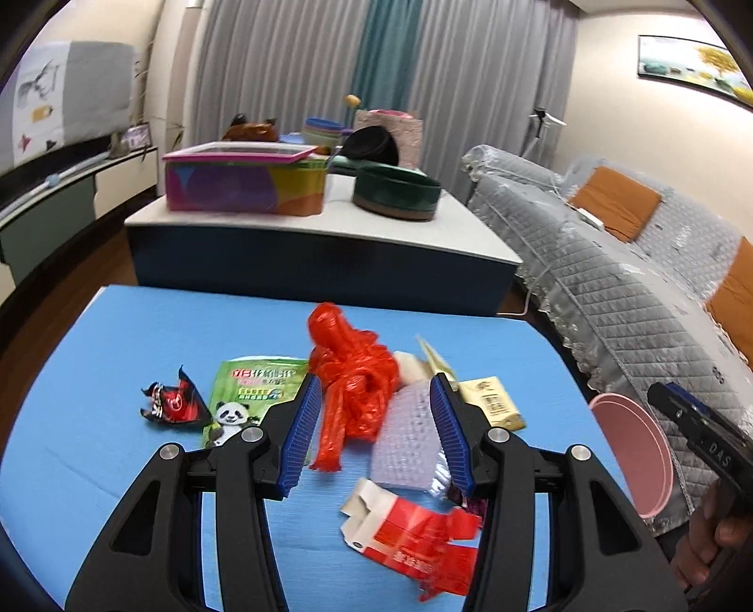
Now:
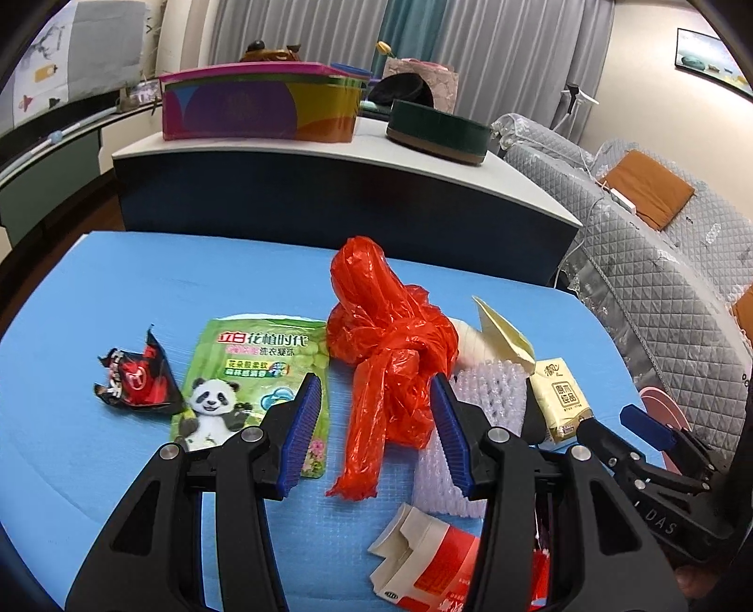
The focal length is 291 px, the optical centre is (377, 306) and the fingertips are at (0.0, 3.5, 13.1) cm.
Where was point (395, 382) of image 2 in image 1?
[349, 396]
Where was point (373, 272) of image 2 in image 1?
[335, 326]
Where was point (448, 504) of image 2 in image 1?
[396, 478]
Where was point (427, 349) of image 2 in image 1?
[371, 374]
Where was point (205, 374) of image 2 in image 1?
[224, 399]
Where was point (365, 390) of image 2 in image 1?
[330, 402]
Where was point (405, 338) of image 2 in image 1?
[356, 368]
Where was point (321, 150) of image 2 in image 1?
[296, 225]
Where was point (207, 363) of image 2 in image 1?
[225, 391]
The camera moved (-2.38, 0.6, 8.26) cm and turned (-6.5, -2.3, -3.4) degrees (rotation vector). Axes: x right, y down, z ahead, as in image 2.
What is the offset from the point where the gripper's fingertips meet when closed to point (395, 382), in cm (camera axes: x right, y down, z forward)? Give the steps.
Match in image 1: (349, 396)
Lens distortion: small
With the camera's turn undone = (349, 396) rotated by (6.5, 2.3, 3.4) degrees = (357, 359)
Shift in x = 357 − 395 = -38 px
Pixels from centre = 357 − 377 = -20 px
Depth = (focal length × move right − pixels from centre × move ahead) ÷ shift = (291 × (-2.38) − (-20) × 8.26) ÷ (-38) = (-692.58 − (-165.2)) ÷ (-38) = -527.38 ÷ (-38) = 13.9 cm
Right of the camera = (x − centre x) × depth ÷ focal length = (395 − 377) × 13.9 ÷ 291 = 0.9 cm
Down from the camera = (y − centre y) × depth ÷ focal length = (382 − 306) × 13.9 ÷ 291 = 3.6 cm
From the fingertips = (right, down, depth) − fingertips = (0.9, 3.6, 13.9) − (0.0, 3.5, 13.1) = (0.9, 0.1, 0.8) cm
Between the fingers? maybe
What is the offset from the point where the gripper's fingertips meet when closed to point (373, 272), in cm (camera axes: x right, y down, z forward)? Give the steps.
Match in image 1: (335, 326)
Lens distortion: small
With the camera's turn undone = (335, 326) rotated by (6.5, 2.3, 3.4) degrees = (347, 291)
Shift in x = 347 − 373 = -26 px
Pixels from centre = 347 − 377 = -30 px
Depth = (focal length × move right − pixels from centre × move ahead) ÷ shift = (291 × (-2.38) − (-30) × 8.26) ÷ (-26) = (-692.58 − (-247.8)) ÷ (-26) = -444.78 ÷ (-26) = 17.1 cm
Right of the camera = (x − centre x) × depth ÷ focal length = (373 − 377) × 17.1 ÷ 291 = -0.2 cm
Down from the camera = (y − centre y) × depth ÷ focal length = (272 − 306) × 17.1 ÷ 291 = -2.0 cm
From the fingertips = (right, down, depth) − fingertips = (-0.2, -2.0, 17.1) − (0.0, 3.5, 13.1) = (-0.2, -5.5, 4.0) cm
Between the fingers? no
